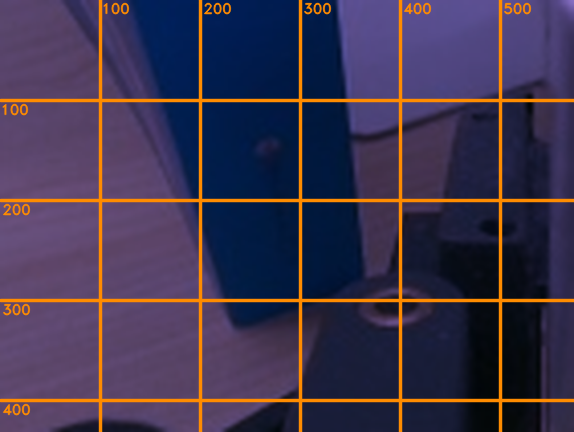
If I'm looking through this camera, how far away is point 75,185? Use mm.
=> About 213 mm
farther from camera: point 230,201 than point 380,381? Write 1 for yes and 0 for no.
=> 1
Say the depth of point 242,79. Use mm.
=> About 136 mm
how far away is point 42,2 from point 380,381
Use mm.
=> About 212 mm
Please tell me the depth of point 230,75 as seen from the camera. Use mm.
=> About 135 mm
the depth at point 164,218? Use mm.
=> About 204 mm
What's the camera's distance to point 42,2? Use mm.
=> About 255 mm
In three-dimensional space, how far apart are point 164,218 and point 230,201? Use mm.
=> About 52 mm
